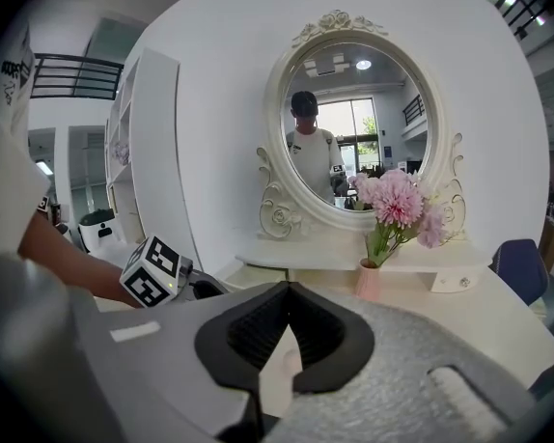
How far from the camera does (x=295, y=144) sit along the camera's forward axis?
409mm

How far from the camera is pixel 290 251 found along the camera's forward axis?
436mm

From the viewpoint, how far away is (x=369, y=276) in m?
0.24

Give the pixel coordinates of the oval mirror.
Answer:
[352, 127]

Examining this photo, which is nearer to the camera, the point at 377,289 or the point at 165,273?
the point at 165,273

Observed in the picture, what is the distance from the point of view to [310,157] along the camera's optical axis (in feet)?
1.36

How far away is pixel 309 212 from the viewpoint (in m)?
0.42

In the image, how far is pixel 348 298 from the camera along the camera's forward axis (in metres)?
0.08

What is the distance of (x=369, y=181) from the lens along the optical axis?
18.0 cm

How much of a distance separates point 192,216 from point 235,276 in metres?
0.52

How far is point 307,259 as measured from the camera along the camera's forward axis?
1.243 feet

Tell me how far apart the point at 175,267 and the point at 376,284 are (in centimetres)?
35.5

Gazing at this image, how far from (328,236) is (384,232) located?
23.2 cm

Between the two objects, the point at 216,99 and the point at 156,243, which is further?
the point at 216,99

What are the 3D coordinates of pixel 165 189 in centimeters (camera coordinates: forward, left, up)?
(63.9, 56.6, 15.3)

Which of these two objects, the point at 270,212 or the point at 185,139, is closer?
the point at 270,212

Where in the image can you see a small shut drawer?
(454, 279)

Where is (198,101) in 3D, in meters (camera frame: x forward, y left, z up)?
(0.517, 0.378, 0.547)

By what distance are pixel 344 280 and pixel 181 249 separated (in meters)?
0.80
